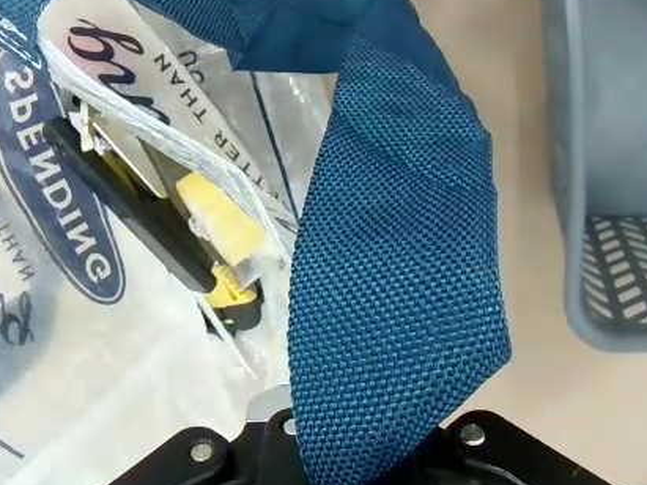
### What's the distance from my viewpoint to the navy strap located at (392, 295)? No need to be exact. Say it as you would aloud.
Four inches

### Guess how far pixel (457, 277) is from the lens. No need to be exact. Say it as you would aloud.
Four inches

### How far away does pixel (356, 189) sit from the point where this was shot? No need to be exact. Say it as you would aloud.
Five inches

### how much farther is pixel (383, 85) compared to pixel (465, 326)
No need to be exact. Say it as you would aloud.
One inch

### What's the depth of pixel (343, 233) in this frame? No need to be exact. Say it as you would aloud.
Four inches

### Tell me the distance between pixel (457, 277) and pixel (383, 85). No need to be exact. Say it as you would aloud.
Two inches

### From this vantage point, how far off is pixel (485, 337)? No need to be exact. Say it as you would aloud.
Four inches

